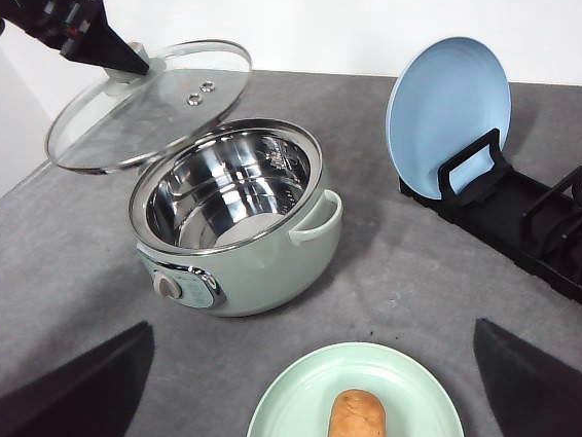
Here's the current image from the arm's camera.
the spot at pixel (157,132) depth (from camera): 46.9 centimeters
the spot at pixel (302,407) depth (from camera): 46.8 centimeters
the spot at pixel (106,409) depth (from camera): 9.9 centimeters
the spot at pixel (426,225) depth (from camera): 60.5 centimeters
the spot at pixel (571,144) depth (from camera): 64.1 centimeters
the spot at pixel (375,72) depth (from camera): 90.2 centimeters
